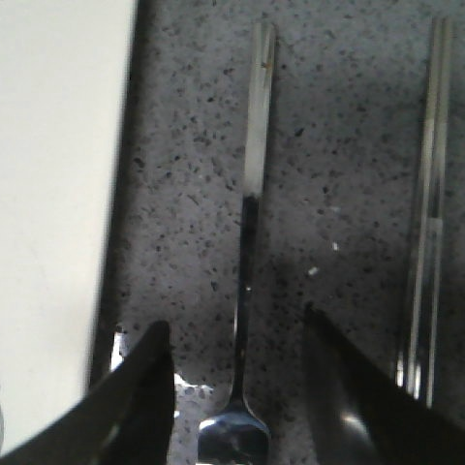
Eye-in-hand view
[request] Q: fingertip offset to the oval-bowled silver spoon in gripper frame?
[reply] Approximately 0.2 cm to the left, 5.9 cm down and 3.4 cm forward.
